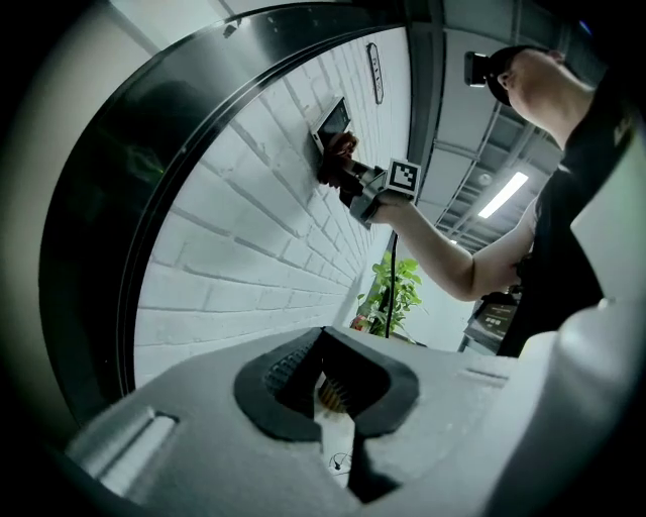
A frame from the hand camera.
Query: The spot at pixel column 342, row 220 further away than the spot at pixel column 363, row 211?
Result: Yes.
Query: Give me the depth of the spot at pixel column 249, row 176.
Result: 200 mm.
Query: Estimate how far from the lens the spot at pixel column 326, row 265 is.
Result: 596 mm.
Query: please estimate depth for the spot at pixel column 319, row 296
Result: 653 mm.
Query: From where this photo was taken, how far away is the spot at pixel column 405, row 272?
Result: 1497 mm.
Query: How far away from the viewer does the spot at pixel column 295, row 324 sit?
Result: 535 mm.
